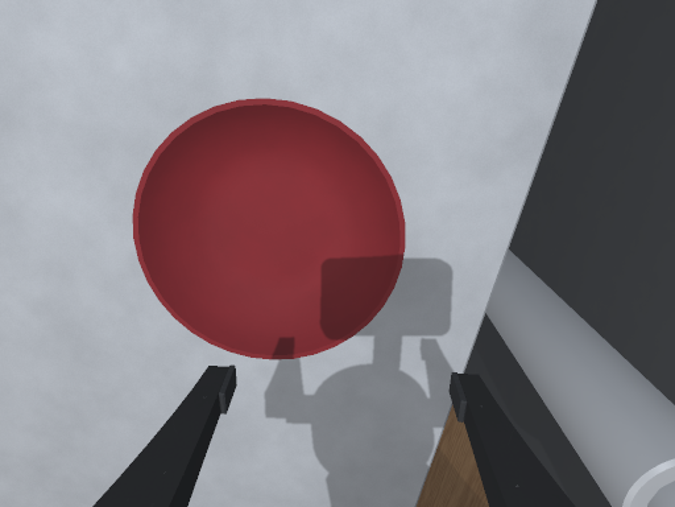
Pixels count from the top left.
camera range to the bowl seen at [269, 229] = 274 millimeters
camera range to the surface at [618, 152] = 752 millimeters
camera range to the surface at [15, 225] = 279 millimeters
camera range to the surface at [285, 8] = 237 millimeters
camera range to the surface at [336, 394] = 318 millimeters
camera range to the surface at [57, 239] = 282 millimeters
